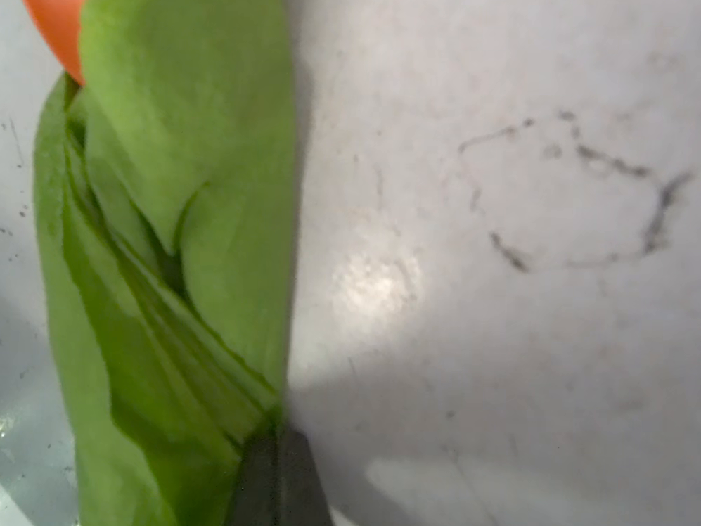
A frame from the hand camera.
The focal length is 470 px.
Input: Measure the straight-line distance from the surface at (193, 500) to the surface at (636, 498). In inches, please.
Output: The actual distance between the surface at (193, 500) and the surface at (636, 498) is close to 2.7 in.
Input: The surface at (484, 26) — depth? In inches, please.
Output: In this image, the depth of the surface at (484, 26) is roughly 2.4 in.
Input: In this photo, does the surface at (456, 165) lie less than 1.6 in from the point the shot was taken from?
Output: no
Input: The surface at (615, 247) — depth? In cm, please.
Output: Looking through the camera, the surface at (615, 247) is about 6.7 cm away.
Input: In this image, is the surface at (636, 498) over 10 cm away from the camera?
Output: no
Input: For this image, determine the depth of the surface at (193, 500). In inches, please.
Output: Relative to the camera, the surface at (193, 500) sits at a depth of 3.5 in.
